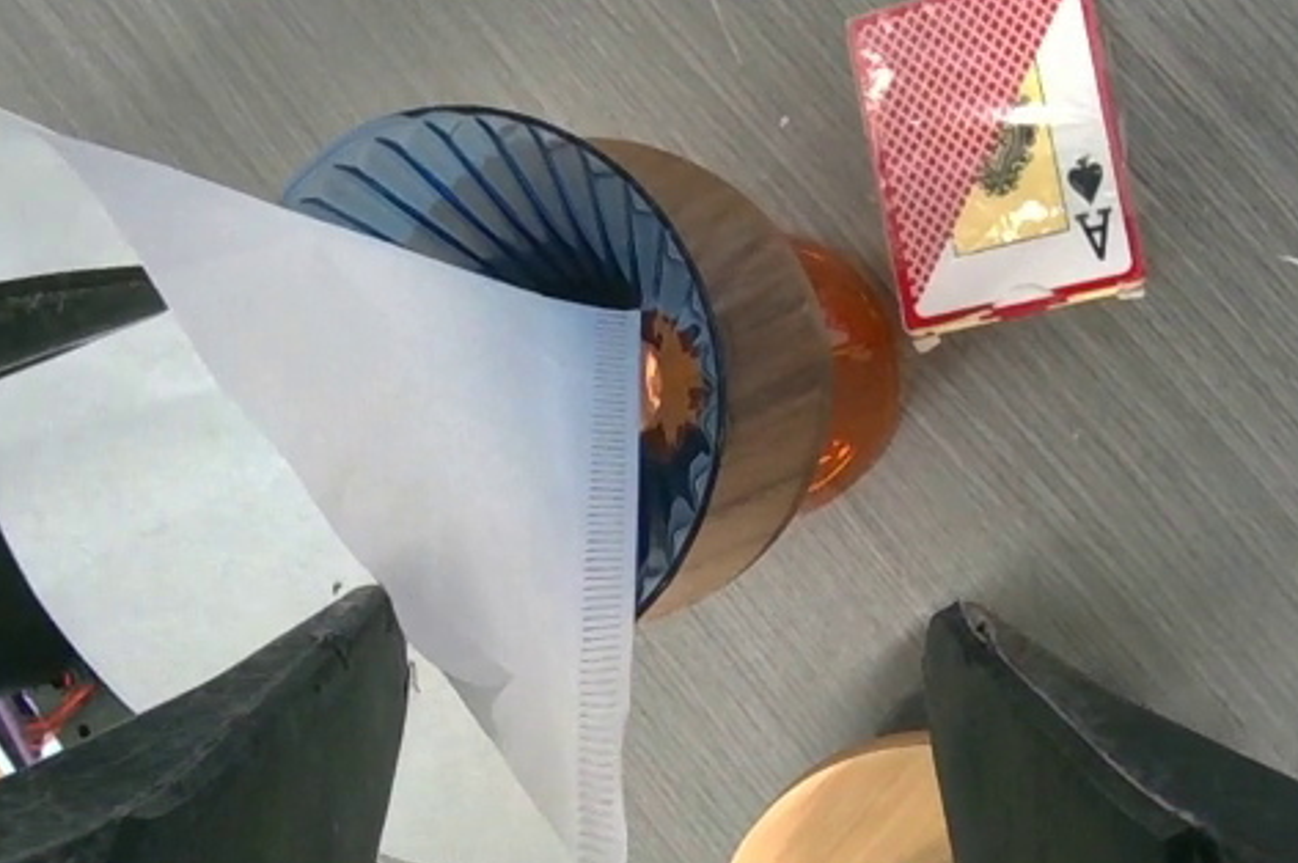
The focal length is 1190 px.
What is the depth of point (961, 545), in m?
0.36
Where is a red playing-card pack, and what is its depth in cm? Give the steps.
Location: (980, 59)
Edge pixels: (875, 169), (1115, 121)
Size in pixels = √((1115 - 875)² + (169 - 121)²) = 245 px
Physical size ≈ 6.5 cm
Depth = focal length · physical size / size in pixels = 1190 · 6.5 / 245 = 31.6 cm
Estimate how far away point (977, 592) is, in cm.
36.2
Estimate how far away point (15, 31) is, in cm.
45.8
